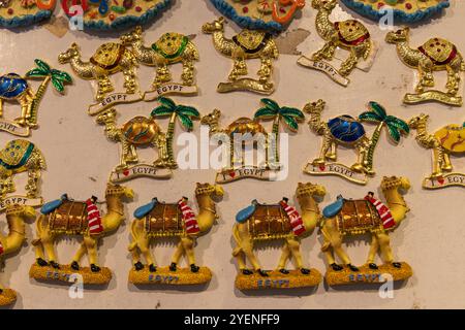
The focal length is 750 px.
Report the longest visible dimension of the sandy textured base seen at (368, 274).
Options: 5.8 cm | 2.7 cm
5.8 cm

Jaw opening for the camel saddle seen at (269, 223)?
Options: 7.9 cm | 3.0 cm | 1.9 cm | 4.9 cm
3.0 cm

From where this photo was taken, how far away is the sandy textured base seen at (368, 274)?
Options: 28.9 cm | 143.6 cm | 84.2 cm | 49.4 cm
49.4 cm

